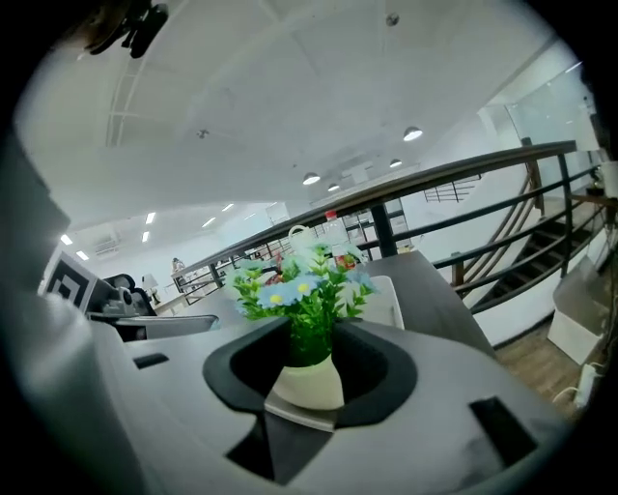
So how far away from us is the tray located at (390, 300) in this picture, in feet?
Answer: About 0.9 feet.
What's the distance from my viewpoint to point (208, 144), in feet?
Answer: About 7.6 feet.
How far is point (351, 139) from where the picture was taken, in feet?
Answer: About 13.1 feet.
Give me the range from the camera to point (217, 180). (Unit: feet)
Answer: About 9.3 feet.
